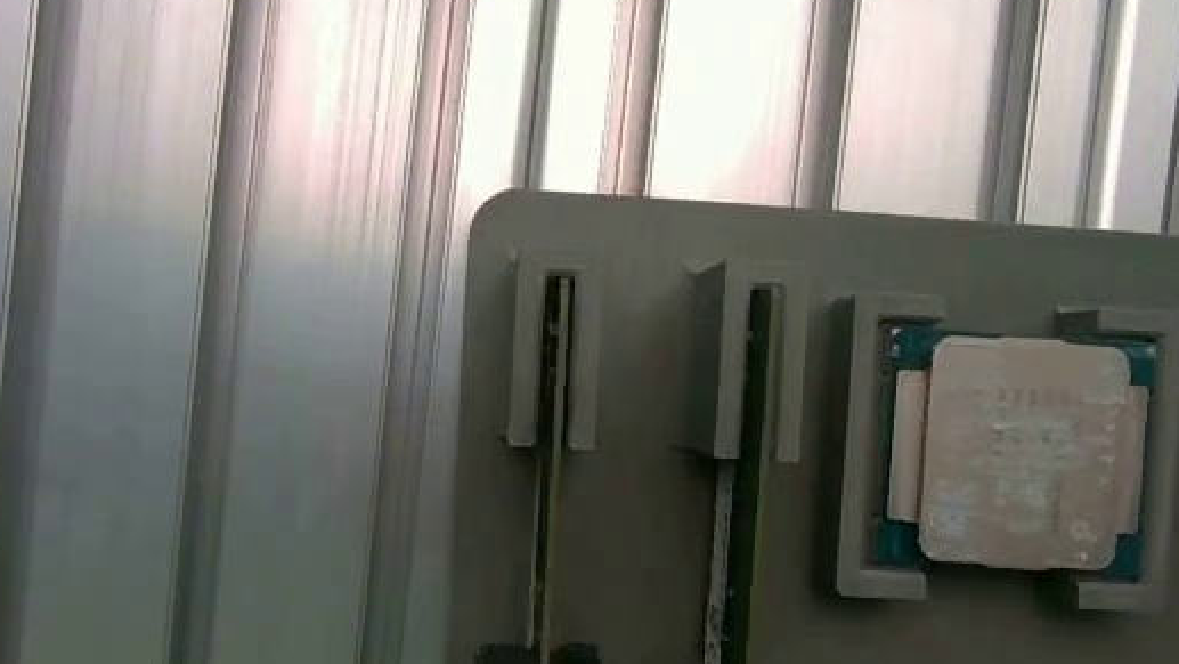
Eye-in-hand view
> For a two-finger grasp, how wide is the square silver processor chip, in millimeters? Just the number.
49
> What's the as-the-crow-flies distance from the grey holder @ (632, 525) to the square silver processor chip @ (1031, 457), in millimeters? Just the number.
75
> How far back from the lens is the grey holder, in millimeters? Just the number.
177
